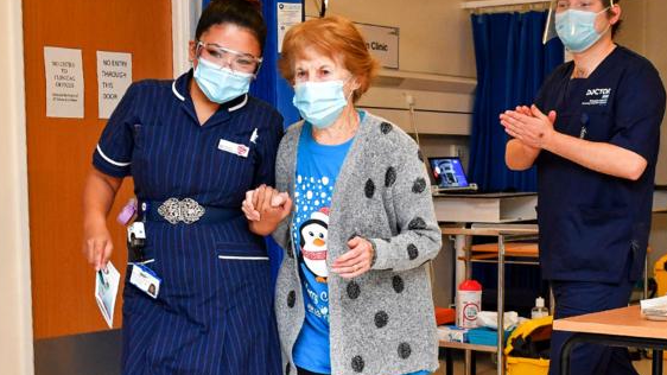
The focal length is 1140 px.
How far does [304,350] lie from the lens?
2.32 meters

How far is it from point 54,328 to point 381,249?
2.78m

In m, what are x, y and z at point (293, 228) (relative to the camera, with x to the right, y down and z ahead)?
(-0.08, 0.08, 2.33)

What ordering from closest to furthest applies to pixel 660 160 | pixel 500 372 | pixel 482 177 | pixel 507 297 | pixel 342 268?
pixel 342 268, pixel 500 372, pixel 507 297, pixel 482 177, pixel 660 160

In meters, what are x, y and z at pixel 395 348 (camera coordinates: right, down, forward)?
(0.13, 0.32, 2.29)

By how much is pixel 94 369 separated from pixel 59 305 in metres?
0.32

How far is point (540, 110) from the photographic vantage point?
3.27m

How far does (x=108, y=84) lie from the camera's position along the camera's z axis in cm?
481

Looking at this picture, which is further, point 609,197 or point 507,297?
point 507,297

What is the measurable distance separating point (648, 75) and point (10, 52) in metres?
2.46

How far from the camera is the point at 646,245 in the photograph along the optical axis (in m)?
3.20

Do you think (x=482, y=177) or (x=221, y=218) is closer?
(x=221, y=218)

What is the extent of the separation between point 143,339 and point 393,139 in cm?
67

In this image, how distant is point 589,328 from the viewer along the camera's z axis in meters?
2.46

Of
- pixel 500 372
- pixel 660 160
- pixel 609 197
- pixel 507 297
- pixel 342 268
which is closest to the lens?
pixel 342 268

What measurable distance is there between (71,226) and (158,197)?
240 cm

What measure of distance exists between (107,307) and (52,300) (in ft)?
7.62

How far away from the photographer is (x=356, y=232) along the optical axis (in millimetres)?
2287

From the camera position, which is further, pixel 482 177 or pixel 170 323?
pixel 482 177

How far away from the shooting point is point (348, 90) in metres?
2.34

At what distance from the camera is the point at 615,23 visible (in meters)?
3.18

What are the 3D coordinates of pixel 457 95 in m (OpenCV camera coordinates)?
(0.72, -0.53, 6.66)

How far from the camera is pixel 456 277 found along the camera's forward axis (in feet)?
16.9
